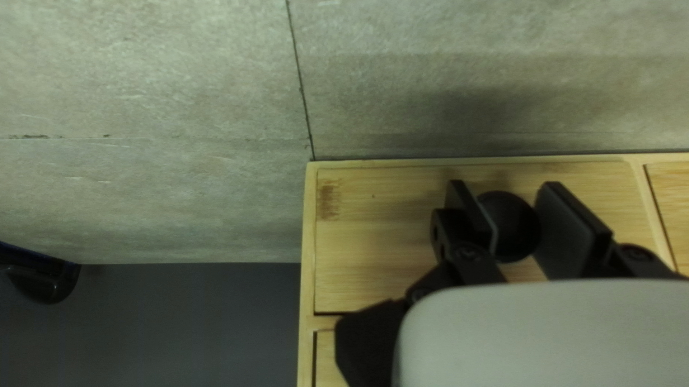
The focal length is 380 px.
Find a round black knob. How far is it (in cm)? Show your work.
Pixel: (508, 226)
Edge pixels: (502, 191), (521, 259)
Span in pixels = sqrt((521 - 502)^2 + (259 - 191)^2) = 71 px
Real span: about 2.8 cm
Depth = focal length * real span / span in pixels = 380 * 2.8 / 71 = 15.0 cm
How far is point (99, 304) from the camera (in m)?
0.475
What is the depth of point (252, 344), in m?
0.463
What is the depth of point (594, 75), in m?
0.141
